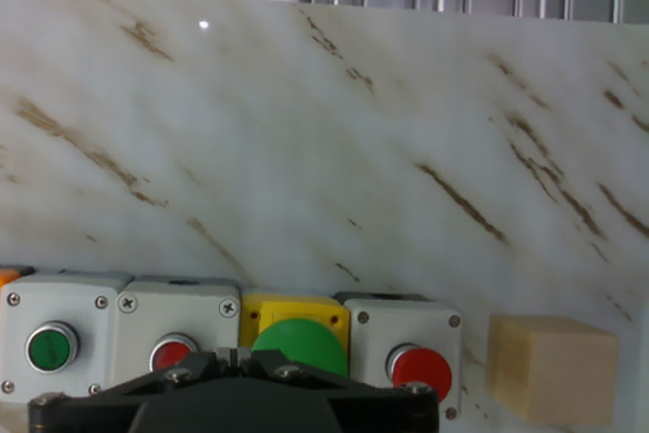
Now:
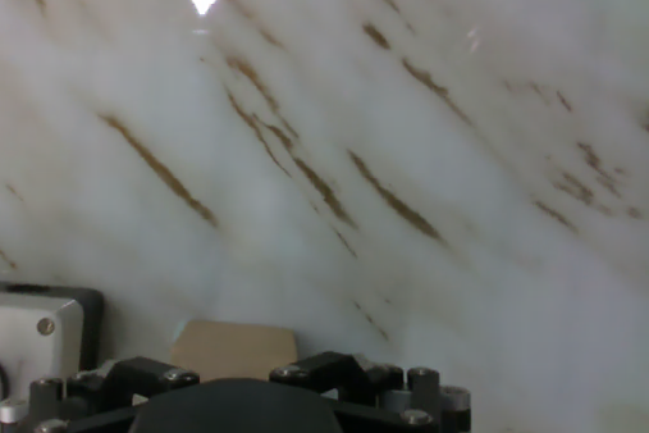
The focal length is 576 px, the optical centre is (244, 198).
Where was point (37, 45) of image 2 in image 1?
[367, 113]
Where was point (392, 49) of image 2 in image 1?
[625, 108]
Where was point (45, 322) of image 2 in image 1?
[454, 318]
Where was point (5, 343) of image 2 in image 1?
[427, 335]
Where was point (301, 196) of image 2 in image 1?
[567, 218]
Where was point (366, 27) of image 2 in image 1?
[606, 93]
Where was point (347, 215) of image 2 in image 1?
[600, 231]
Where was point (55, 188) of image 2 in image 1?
[385, 220]
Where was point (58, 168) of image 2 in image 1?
[386, 205]
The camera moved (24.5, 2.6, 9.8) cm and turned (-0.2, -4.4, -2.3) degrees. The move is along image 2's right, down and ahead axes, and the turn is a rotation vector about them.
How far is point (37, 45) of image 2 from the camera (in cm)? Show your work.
Match in image 1: (367, 113)
Lens distortion: small
With the camera's turn undone = (367, 113) rotated by (0.2, 4.4, 2.3) degrees = (418, 115)
Disparity in x = 418 - 37 = 381 px
Pixels from centre = 418 - 244 = 174 px
Depth = (focal length * move right - pixels from centre * move ahead) / disparity = (576 * 24.5 - 174 * 9.8) / 381 = (14112 - 1705.2) / 381 = 12406.8 / 381 = 32.6 cm
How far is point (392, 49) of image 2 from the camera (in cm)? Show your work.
Match in image 1: (625, 108)
Lens distortion: small
With the camera's turn undone = (625, 108) rotated by (0.2, 4.4, 2.3) degrees = (696, 118)
Disparity in x = 696 - 392 = 304 px
Pixels from centre = 696 - 244 = 452 px
Depth = (focal length * move right - pixels from centre * move ahead) / disparity = (576 * 24.5 - 452 * 9.8) / 304 = (14112 - 4429.6) / 304 = 9682.4 / 304 = 31.8 cm
